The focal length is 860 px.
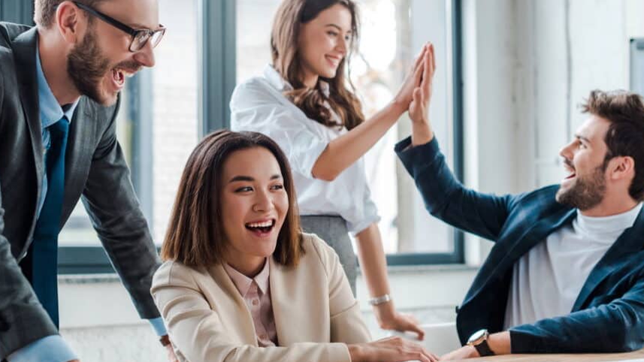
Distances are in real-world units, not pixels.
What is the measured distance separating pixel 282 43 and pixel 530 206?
0.84 m

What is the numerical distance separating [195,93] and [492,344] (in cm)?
196

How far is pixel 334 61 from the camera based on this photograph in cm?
247

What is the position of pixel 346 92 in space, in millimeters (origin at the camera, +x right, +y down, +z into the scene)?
(74, -264, 2567)

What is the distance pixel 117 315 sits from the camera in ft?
9.72

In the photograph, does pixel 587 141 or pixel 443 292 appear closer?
pixel 587 141

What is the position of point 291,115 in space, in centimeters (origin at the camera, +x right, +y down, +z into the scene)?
(-8, -18, 238)

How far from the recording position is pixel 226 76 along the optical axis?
11.2 feet

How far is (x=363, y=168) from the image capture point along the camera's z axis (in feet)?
8.34

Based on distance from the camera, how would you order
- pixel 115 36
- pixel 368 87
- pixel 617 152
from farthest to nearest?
pixel 368 87 > pixel 617 152 > pixel 115 36

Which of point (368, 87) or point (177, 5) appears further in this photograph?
point (368, 87)

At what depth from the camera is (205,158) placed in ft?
5.89

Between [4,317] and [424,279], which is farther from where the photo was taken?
[424,279]

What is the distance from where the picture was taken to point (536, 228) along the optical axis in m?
2.38

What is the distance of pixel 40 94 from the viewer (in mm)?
1603

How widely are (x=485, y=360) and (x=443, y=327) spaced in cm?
57

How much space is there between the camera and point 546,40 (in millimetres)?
4172

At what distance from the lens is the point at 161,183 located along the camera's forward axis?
346cm

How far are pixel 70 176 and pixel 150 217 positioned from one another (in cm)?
175

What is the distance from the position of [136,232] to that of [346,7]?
0.96m

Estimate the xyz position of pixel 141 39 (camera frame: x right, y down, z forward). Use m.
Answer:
(-0.35, -0.27, 1.67)

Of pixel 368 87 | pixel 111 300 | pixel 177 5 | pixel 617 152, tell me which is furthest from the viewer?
pixel 368 87

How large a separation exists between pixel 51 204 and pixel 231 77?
6.10 feet
